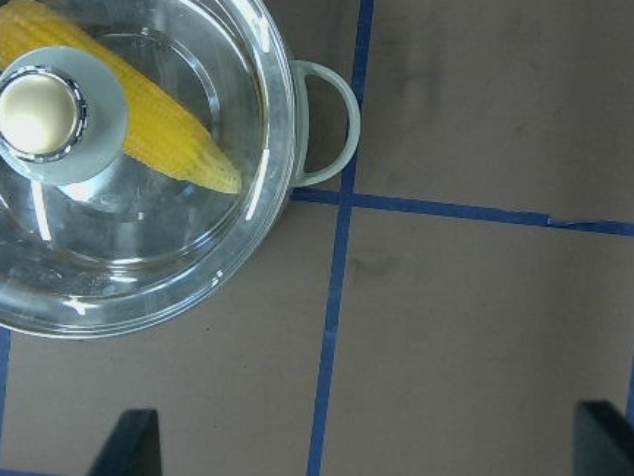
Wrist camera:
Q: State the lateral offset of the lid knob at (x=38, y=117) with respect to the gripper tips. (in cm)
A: left 13.5cm
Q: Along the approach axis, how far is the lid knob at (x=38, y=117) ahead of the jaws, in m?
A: 0.152m
